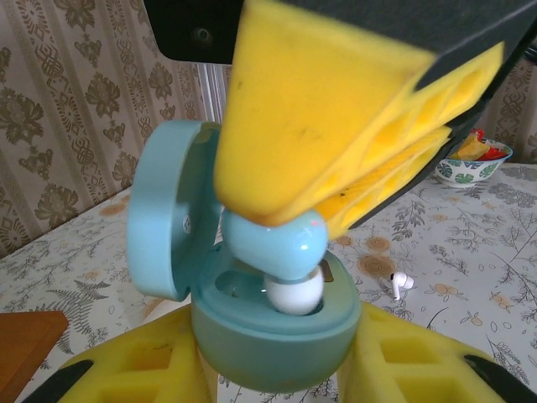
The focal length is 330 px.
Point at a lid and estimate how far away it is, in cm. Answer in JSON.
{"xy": [174, 206], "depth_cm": 5.6}
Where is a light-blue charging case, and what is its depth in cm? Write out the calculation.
Location: (267, 350)
Endpoints: (138, 163), (329, 376)
Span in the image = √((329 - 138)² + (376 - 163)²) = 286 px
Physical span ≈ 5.5 cm
Distance = focal length × physical span / span in the image = 330 × 5.5 / 286 = 6.3 cm
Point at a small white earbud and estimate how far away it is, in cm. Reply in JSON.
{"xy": [399, 279], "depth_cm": 31.0}
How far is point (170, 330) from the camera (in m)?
0.072
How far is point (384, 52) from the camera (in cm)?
4.9
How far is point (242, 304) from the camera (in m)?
0.064
